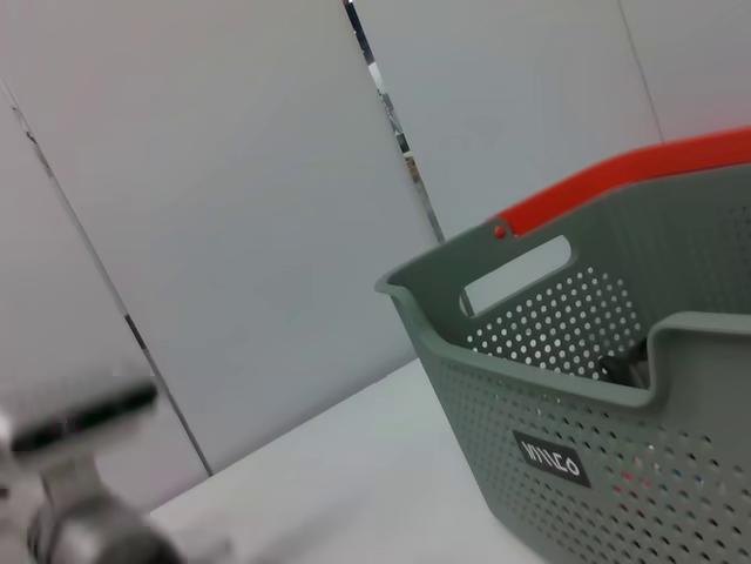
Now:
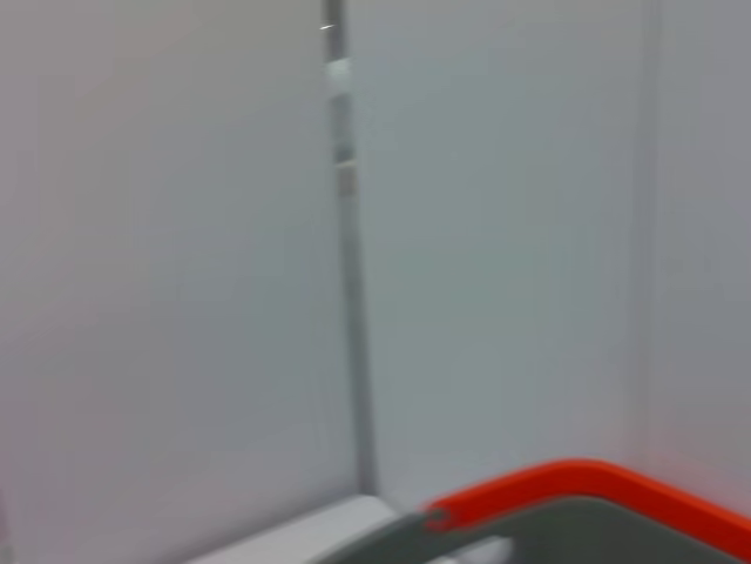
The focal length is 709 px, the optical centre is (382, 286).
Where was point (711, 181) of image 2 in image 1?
out of view
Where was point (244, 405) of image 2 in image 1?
[354, 275]
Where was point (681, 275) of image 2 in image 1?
out of view
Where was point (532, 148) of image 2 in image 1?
out of view
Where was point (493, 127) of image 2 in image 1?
out of view
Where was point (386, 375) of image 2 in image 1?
[465, 213]
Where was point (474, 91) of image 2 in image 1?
out of view
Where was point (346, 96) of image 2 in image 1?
out of view
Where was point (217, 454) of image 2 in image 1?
[343, 320]
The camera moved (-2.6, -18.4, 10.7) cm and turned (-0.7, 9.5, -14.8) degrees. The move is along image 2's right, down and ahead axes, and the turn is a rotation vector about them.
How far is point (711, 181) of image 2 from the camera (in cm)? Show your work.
Match in image 1: out of view, so can't triangulate
Depth ≈ 41.3 cm
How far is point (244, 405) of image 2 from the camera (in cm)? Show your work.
Match in image 1: (354, 275)
Lens distortion: small
Without the rotation = (354, 275) rotated by (0.7, -9.5, 14.8) degrees = (241, 244)
Parallax in y = 244 - 405 = -161 px
Pixels from centre = 244 - 286 = -42 px
Depth = (focal length · move down - pixels from centre · move ahead) / parallax = (709 · (-18.4) - (-42) · 10.7) / (-161) = (-13045.6 - (-449.4)) / (-161) = -12596.2 / (-161) = 78.2 cm
